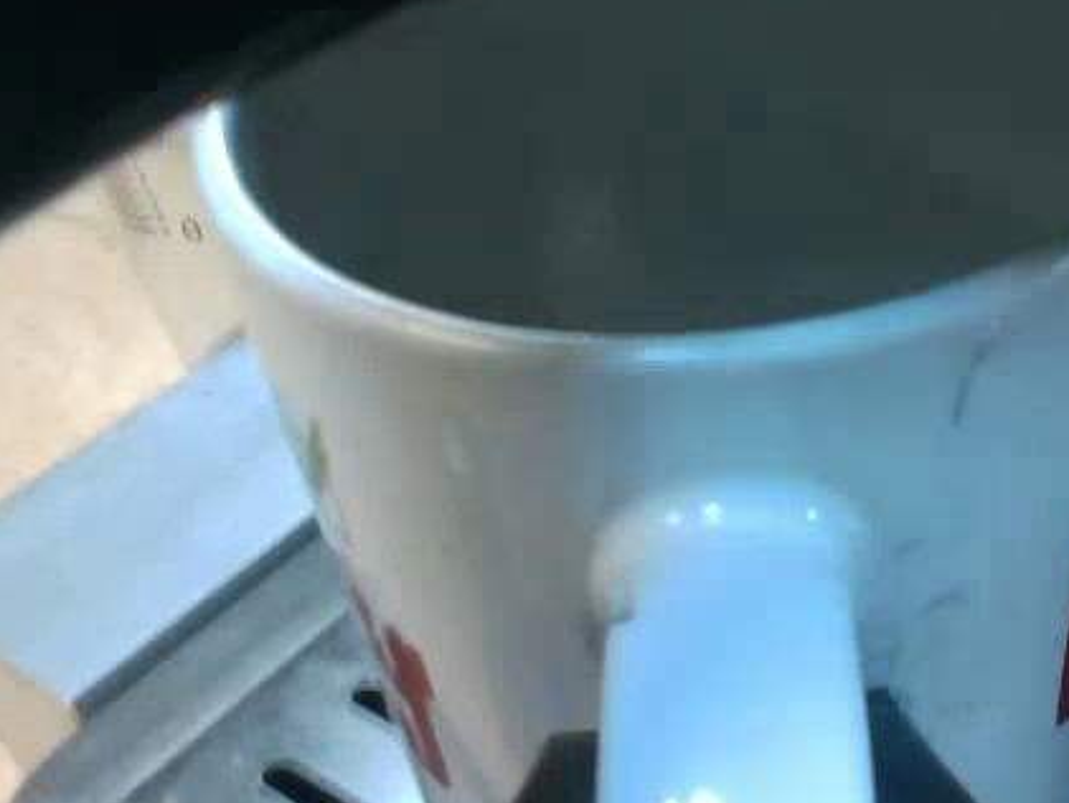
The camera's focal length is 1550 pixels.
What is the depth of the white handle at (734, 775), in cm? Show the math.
Actual span ≈ 1.7 cm
Opposite edges: (598, 778), (872, 773)
Span in the image = √((872 − 598)² + (778 − 773)²) = 274 px
Depth = focal length × actual span / span in the image = 1550 × 1.7 / 274 = 9.6 cm
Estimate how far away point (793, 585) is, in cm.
10.3
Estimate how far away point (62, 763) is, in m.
0.213
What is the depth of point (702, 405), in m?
0.103
